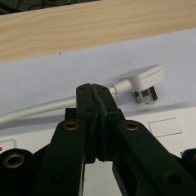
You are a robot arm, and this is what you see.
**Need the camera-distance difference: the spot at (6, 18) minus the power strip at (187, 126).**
Roughly 7 centimetres

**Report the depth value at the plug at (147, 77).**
Roughly 17 centimetres

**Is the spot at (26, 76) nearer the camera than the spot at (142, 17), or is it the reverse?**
The spot at (26, 76)

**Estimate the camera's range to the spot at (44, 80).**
Roughly 19 centimetres

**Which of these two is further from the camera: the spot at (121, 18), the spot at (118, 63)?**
The spot at (121, 18)

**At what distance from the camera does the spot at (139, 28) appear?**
Roughly 27 centimetres

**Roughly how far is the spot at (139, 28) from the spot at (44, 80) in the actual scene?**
Roughly 17 centimetres

